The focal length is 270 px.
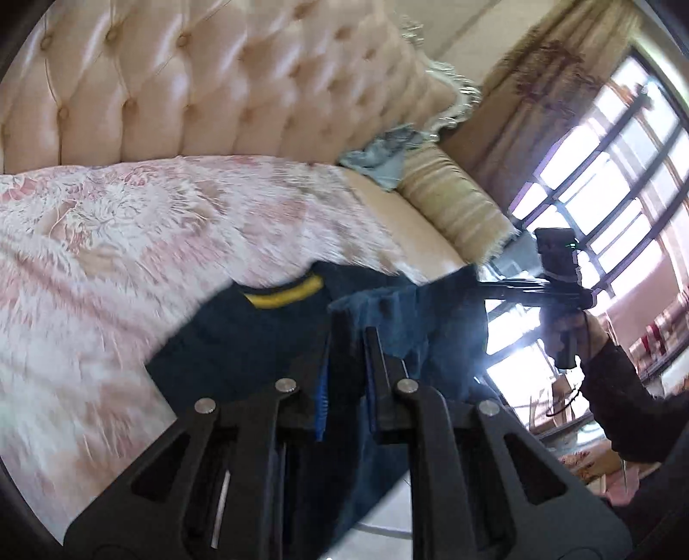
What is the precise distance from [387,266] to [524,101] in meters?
1.189

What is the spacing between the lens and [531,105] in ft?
2.811

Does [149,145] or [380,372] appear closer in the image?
[380,372]

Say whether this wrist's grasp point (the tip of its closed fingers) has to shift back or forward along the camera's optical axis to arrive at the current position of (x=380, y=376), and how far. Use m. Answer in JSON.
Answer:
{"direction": "back", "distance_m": 0.046}

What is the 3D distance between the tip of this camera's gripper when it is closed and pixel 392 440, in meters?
0.068

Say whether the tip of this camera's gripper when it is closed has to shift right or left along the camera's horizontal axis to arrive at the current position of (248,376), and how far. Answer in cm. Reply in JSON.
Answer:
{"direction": "left", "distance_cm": 8.8}

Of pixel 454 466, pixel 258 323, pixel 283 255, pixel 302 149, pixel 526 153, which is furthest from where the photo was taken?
pixel 526 153

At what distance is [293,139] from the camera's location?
1.972 ft

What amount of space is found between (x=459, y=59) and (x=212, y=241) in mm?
1403

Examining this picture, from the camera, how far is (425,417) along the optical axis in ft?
0.203

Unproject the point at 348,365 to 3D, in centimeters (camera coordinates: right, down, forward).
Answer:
(0.0, 4.3, 12.0)

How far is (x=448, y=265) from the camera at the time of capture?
0.732 m

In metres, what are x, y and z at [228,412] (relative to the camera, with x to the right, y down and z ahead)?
(-0.036, 0.041, 0.066)

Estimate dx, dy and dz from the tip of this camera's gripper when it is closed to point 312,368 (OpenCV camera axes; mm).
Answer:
(-12, -2, -43)

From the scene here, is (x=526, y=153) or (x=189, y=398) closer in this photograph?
(x=189, y=398)

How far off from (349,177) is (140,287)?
657 millimetres

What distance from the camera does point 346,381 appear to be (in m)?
0.119

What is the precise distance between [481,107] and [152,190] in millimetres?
1347

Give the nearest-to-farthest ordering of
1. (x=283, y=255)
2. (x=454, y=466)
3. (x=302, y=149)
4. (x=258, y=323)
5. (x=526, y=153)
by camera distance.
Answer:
(x=454, y=466)
(x=258, y=323)
(x=283, y=255)
(x=302, y=149)
(x=526, y=153)

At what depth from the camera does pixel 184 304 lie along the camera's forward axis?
23.3cm

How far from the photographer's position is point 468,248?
822mm

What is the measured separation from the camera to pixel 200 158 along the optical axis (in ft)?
1.383

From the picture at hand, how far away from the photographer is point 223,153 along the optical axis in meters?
0.485

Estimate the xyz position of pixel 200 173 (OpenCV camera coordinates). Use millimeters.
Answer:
(-251, -171, 380)

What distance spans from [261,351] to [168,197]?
0.259m

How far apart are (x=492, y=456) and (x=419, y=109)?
1108mm

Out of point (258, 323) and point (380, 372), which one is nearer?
point (380, 372)
